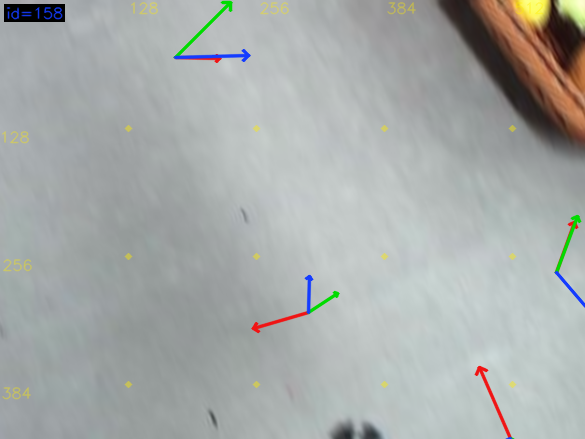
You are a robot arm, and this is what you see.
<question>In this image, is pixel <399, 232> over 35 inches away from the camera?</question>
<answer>No</answer>
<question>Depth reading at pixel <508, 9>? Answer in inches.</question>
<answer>18.4</answer>
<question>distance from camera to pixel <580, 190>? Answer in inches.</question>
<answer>19.0</answer>
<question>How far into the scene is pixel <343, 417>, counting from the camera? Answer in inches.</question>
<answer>16.4</answer>
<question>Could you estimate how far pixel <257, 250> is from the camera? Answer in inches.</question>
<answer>18.2</answer>
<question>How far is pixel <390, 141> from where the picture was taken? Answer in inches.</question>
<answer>19.6</answer>
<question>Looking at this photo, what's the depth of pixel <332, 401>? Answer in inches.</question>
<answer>16.6</answer>
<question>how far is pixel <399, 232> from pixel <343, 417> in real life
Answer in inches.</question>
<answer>4.6</answer>
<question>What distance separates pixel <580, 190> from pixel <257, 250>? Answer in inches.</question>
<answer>7.9</answer>
